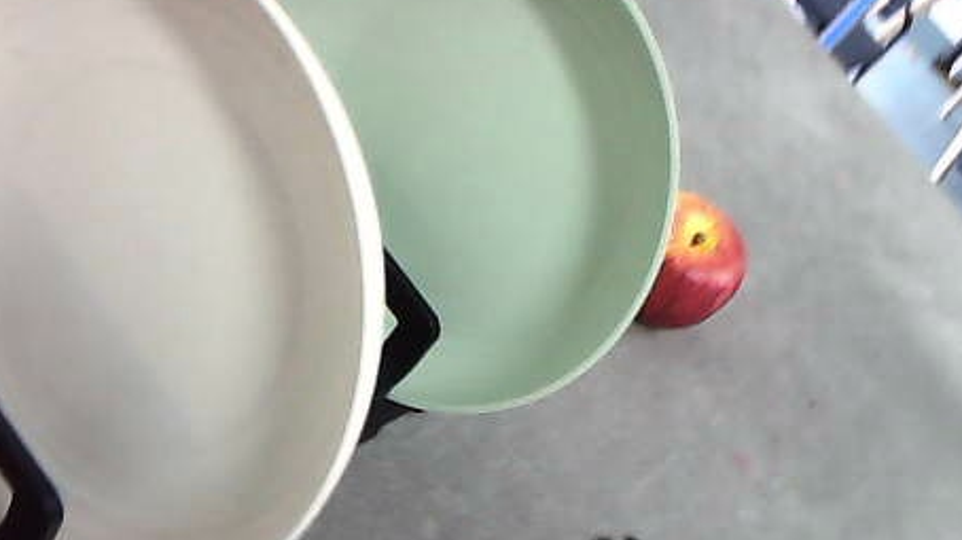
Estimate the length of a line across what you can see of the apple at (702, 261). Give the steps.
Real size ≈ 7.2 cm
Opposite edges: (681, 325), (720, 208)
Size in pixels = √((720 - 681)² + (325 - 208)²) = 123 px
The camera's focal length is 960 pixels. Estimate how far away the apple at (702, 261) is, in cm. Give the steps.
Depth = focal length · real size / size in pixels = 960 · 7.2 / 123 = 56.2 cm
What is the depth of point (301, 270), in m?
0.281
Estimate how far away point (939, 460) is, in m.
0.656
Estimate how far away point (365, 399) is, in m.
0.254
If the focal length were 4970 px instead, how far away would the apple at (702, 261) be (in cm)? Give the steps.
Depth = focal length · real size / size in pixels = 4970 · 7.2 / 123 = 290.9 cm
